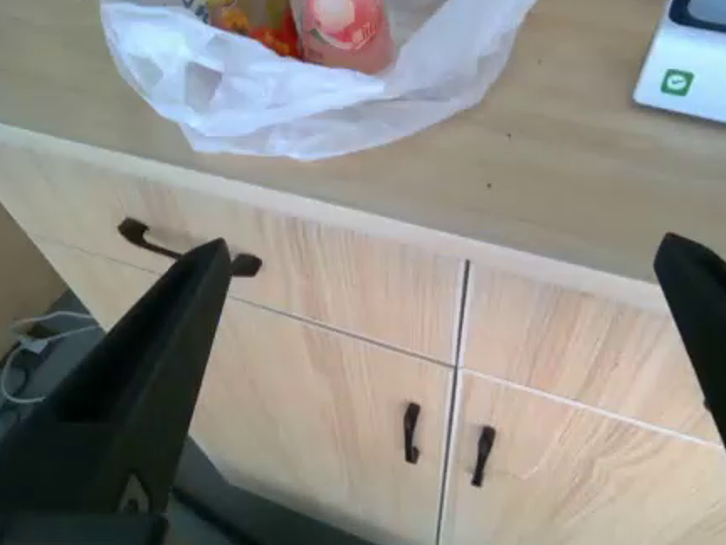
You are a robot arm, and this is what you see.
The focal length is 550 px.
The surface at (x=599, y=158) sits 32.9 centimetres from the camera.
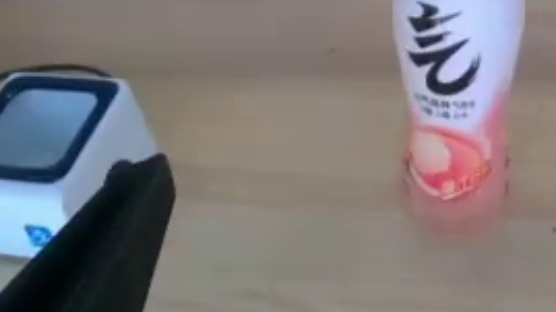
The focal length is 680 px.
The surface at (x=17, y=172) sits 39.7 centimetres from the camera.
